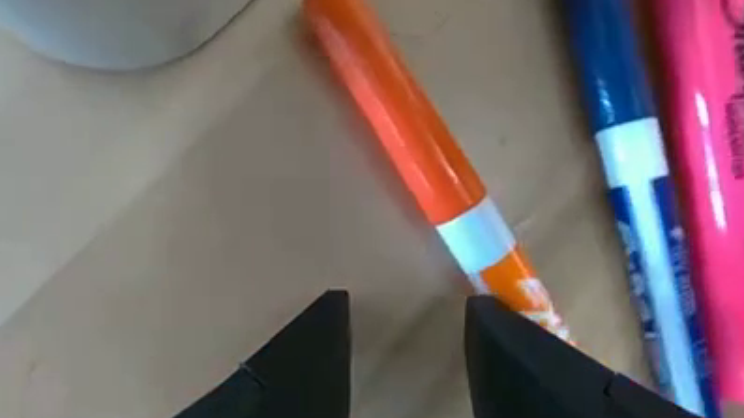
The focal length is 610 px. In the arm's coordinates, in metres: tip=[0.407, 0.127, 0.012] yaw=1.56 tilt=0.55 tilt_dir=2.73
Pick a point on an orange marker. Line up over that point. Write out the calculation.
Orange marker: pixel (420, 145)
Where the gripper would land: (420, 326)
Error right in the picture ≈ -0.004 m
Error up in the picture ≈ 0.030 m
Picture right, in the arm's axes = (cos(yaw), sin(yaw)) = (cos(1.56), sin(1.56)) = (0.011, 1.000)
Picture up, in the arm's axes = (-sin(yaw), cos(yaw)) = (-1.000, 0.011)
Move = error right × picture right + error up × picture up = -0.004 × (0.011, 1.000) + 0.030 × (-1.000, 0.011) = (-0.030, -0.004) m
Goal = tip + move = (0.407, 0.127) + (-0.030, -0.004) = (0.377, 0.123) m
Distance to move = √((-0.030)² + (-0.004)²) = 0.030 m
Lined up before moving (within 0.02 m)? 0.030 ≥ 0.02, so no
